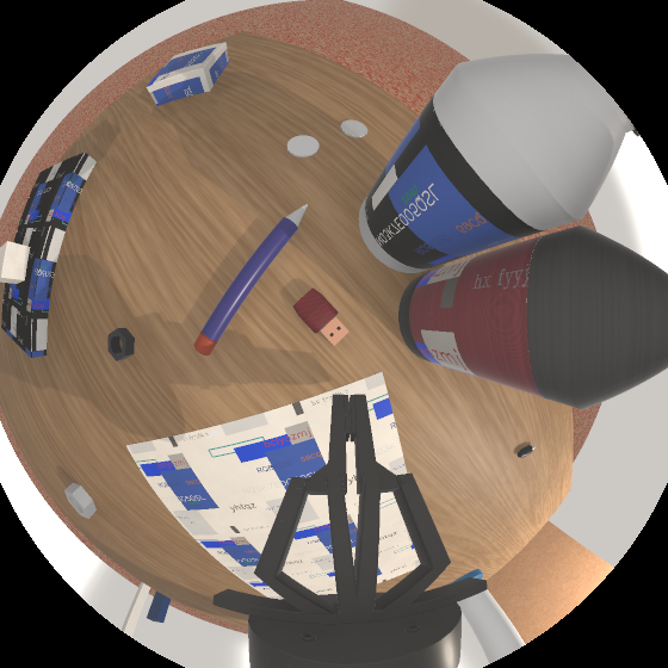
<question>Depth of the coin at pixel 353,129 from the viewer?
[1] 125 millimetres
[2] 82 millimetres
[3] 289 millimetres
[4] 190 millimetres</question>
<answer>[1] 125 millimetres</answer>
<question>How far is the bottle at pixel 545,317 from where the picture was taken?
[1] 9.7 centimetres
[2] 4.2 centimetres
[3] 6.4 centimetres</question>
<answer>[2] 4.2 centimetres</answer>
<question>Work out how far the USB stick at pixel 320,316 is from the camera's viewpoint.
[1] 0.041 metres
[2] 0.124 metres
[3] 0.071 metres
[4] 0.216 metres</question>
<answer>[2] 0.124 metres</answer>
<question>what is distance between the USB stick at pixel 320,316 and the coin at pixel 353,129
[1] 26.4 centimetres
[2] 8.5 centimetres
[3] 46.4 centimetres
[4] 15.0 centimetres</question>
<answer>[4] 15.0 centimetres</answer>
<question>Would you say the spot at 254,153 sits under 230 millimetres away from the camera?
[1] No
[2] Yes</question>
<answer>[2] Yes</answer>
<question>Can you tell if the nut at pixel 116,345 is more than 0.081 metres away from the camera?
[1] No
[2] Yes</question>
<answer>[2] Yes</answer>
